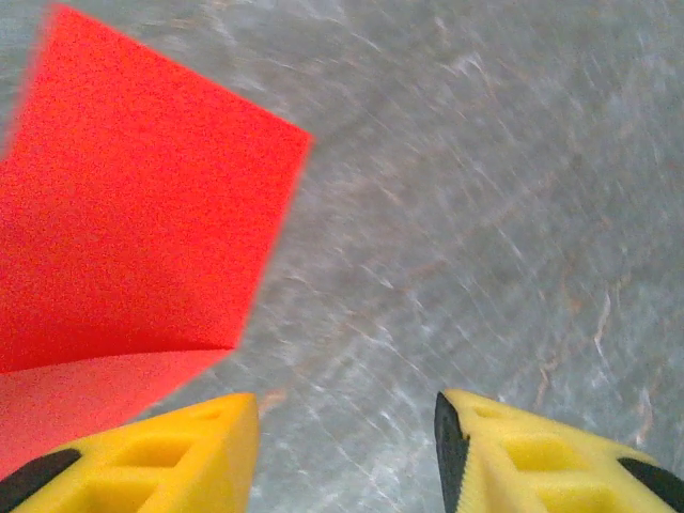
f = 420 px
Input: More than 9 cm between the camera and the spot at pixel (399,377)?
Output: Yes
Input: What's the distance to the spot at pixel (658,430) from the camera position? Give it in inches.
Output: It's 10.4 in away.
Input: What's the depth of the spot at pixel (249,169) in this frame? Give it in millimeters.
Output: Its depth is about 166 mm.
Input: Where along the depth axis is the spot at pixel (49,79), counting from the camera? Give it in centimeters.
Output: It's about 12.5 cm away.
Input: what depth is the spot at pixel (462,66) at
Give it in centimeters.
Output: Maybe 26.2 cm.
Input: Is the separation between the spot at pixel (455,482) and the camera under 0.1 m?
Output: Yes
